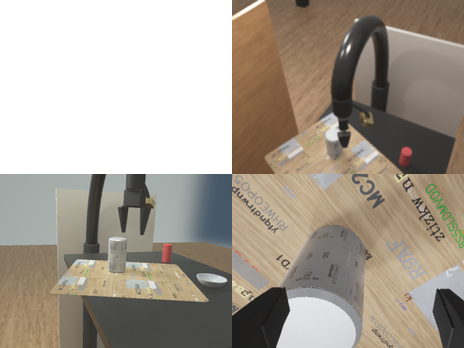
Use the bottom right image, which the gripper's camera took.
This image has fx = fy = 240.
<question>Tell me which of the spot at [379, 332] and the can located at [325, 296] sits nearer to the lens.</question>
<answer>can located at [325, 296]</answer>
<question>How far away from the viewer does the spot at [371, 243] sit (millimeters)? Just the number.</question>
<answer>256</answer>
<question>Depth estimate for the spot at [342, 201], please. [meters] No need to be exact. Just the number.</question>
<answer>0.24</answer>
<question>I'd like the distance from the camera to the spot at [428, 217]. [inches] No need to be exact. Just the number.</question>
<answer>9</answer>
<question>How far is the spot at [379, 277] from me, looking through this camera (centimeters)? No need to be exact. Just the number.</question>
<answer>27</answer>
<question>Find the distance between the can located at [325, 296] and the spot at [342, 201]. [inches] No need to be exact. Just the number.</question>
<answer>5</answer>
